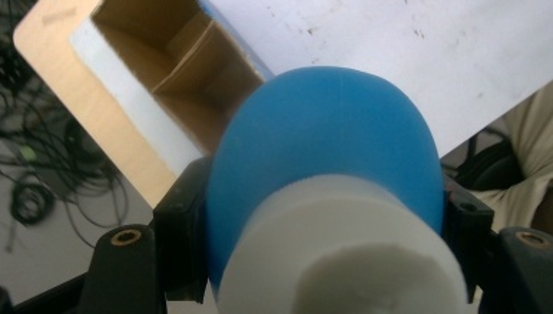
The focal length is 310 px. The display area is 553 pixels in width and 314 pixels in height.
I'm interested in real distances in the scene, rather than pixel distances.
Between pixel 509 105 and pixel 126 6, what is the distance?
1.651 feet

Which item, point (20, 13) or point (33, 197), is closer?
point (20, 13)

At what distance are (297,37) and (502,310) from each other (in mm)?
430

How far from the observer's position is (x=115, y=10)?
0.341 m

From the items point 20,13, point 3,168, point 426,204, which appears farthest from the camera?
point 3,168

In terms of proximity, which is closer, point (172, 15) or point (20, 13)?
point (172, 15)

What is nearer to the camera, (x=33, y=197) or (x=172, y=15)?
(x=172, y=15)

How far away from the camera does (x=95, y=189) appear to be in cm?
128.1

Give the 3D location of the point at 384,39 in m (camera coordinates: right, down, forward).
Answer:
(0.150, -0.163, 0.429)

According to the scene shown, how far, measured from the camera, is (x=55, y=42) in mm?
506

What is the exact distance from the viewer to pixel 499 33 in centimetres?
40.8

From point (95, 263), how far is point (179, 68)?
0.919 feet

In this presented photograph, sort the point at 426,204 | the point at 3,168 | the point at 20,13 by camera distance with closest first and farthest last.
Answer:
1. the point at 426,204
2. the point at 20,13
3. the point at 3,168

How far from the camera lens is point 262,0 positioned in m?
0.442

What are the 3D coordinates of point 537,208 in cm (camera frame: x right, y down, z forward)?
(43.8, 8.6, 51.6)

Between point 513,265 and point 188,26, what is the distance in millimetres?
488

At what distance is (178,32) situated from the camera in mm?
464

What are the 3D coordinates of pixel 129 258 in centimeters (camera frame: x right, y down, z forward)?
(-3.0, 2.1, 6.3)

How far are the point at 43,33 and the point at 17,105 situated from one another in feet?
3.247

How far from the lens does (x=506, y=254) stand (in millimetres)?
66

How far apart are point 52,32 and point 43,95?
0.908m

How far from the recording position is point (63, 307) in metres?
0.066

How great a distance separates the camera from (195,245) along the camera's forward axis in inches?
3.05
